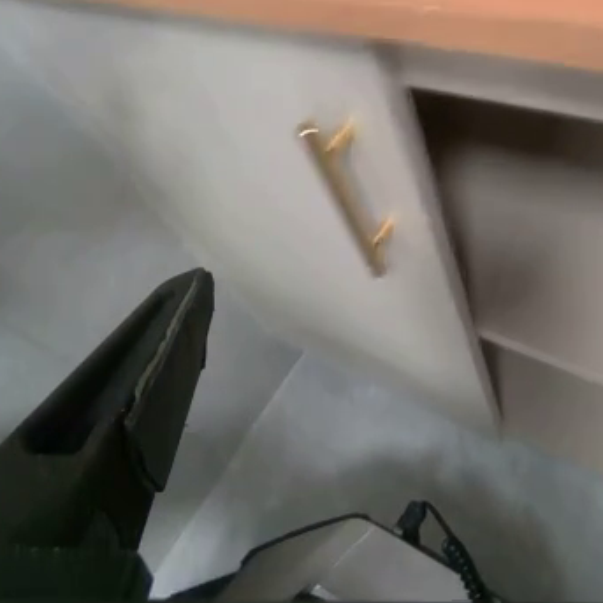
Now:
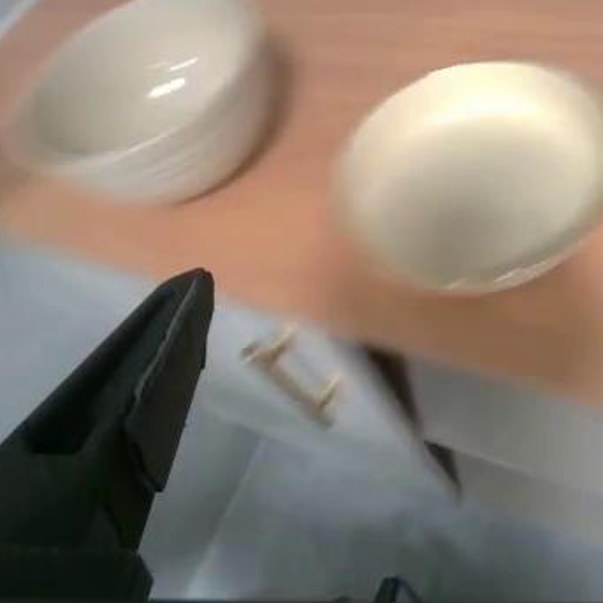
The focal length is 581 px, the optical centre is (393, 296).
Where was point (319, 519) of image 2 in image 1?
[349, 445]
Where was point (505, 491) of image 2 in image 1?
[553, 427]
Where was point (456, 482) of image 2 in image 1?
[500, 410]
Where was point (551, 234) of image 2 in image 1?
out of view
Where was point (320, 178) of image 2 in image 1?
out of view
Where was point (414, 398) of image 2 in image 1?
[474, 289]
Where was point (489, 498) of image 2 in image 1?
[535, 433]
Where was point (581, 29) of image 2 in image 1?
out of view
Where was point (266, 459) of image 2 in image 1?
[302, 381]
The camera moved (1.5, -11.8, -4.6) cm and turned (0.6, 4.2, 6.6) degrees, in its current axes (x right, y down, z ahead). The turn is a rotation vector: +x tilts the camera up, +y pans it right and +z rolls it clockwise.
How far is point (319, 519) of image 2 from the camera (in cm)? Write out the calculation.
Same point in image 1: (349, 445)
Lens distortion: small
With the camera's turn undone = (349, 445) rotated by (-0.6, -4.2, -6.6) degrees = (324, 459)
Parallax in y = 459 - 519 = -60 px
Pixels from centre = 459 - 296 = 163 px
Depth = (focal length * move down - pixels from centre * move ahead) / parallax = (581 * (-11.8) - 163 * (-4.6)) / (-60) = (-6855.8 - (-749.8)) / (-60) = -6106 / (-60) = 101.8 cm
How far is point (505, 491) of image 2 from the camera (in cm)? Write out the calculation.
Same point in image 1: (553, 427)
Lens distortion: small
With the camera's turn undone = (553, 427) rotated by (-0.6, -4.2, -6.6) degrees = (522, 414)
Parallax in y = 414 - 491 = -77 px
Pixels from centre = 414 - 296 = 118 px
Depth = (focal length * move down - pixels from centre * move ahead) / parallax = (581 * (-11.8) - 118 * (-4.6)) / (-77) = (-6855.8 - (-542.8)) / (-77) = -6313 / (-77) = 82.0 cm
